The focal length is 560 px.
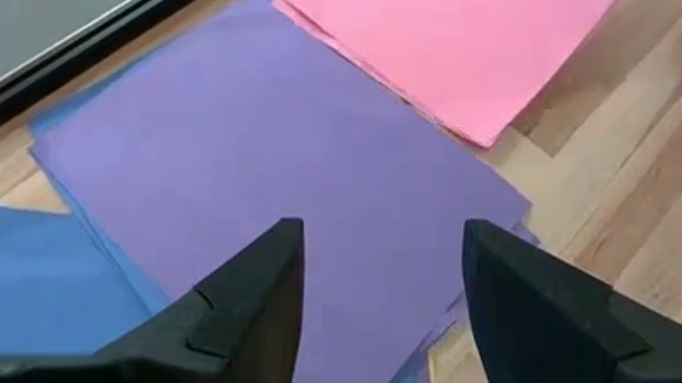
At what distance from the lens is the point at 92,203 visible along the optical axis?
1.328 ft

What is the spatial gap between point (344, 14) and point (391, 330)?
277mm

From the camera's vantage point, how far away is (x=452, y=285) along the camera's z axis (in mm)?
394

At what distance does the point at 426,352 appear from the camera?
0.374 metres

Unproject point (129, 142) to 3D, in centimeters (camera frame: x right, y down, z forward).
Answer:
(-16.3, -3.8, 42.7)

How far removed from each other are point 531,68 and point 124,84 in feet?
1.125

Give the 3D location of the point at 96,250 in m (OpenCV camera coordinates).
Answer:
(-0.171, 0.041, 0.390)

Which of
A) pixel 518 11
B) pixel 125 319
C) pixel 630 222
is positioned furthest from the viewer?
pixel 518 11

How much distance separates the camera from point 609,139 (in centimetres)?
45.2

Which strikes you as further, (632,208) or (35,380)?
(632,208)

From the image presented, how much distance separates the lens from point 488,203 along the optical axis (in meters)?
0.422

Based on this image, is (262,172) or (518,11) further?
(518,11)

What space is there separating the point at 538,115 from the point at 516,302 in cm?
40.8

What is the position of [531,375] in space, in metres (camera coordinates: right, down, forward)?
(0.026, 0.025, 0.079)

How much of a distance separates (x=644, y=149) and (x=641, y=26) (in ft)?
0.436

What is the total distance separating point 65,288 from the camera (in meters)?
0.378

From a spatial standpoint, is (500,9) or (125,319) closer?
(125,319)

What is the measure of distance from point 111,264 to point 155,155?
3.46 inches

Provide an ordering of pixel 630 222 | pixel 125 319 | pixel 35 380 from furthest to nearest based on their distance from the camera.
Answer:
1. pixel 630 222
2. pixel 125 319
3. pixel 35 380

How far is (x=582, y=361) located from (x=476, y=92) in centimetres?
41.9

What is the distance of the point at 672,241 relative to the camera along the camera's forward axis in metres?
0.417

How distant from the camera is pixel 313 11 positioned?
49.5 cm

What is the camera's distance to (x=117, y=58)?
18.23 inches
